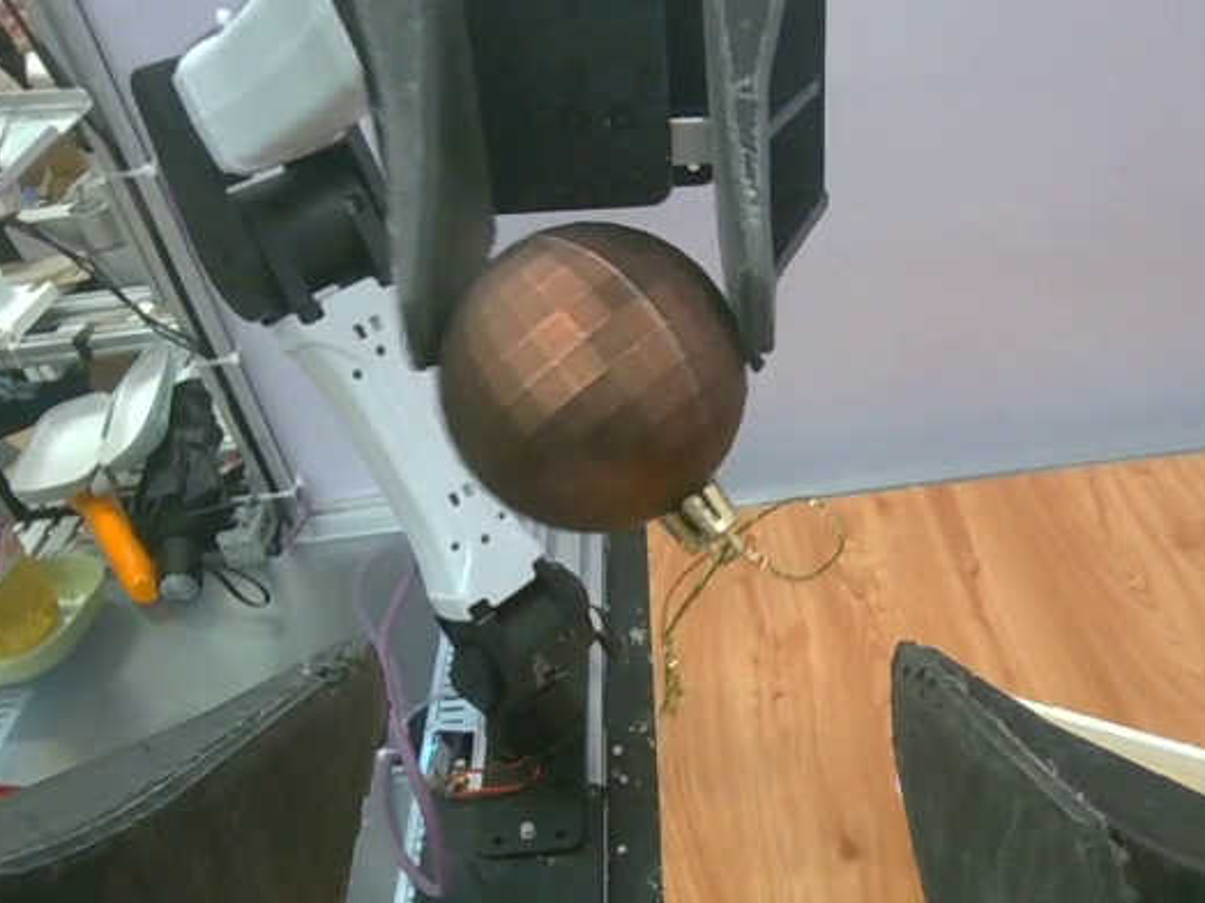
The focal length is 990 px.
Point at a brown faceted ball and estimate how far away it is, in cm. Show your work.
Pixel: (593, 355)
Endpoints: (524, 240), (660, 512)
Size in pixels = sqrt((660 - 524)^2 + (512 - 240)^2) = 304 px
Actual size ≈ 4.4 cm
Distance = focal length * actual size / size in pixels = 990 * 4.4 / 304 = 14.3 cm
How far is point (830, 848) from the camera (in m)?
0.61
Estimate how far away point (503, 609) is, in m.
0.59
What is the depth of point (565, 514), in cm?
14.6
